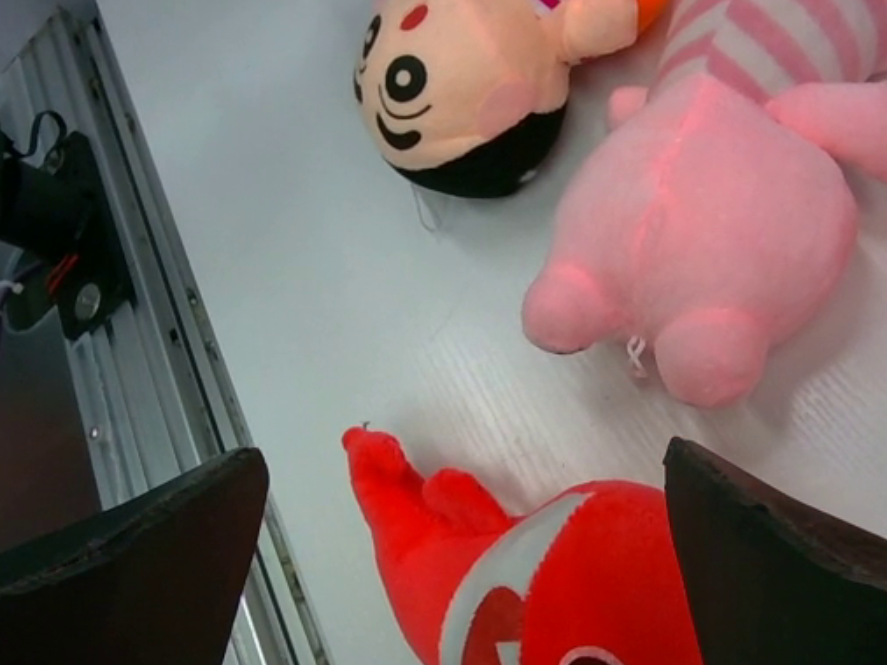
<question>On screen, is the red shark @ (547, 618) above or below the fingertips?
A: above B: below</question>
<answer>B</answer>
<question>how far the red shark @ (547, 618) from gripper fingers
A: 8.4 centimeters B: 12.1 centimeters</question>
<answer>A</answer>
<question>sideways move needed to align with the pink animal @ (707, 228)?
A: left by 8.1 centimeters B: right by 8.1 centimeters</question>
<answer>B</answer>
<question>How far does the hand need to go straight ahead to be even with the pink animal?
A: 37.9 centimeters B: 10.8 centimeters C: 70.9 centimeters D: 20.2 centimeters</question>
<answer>B</answer>
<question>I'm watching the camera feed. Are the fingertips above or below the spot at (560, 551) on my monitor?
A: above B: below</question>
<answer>A</answer>
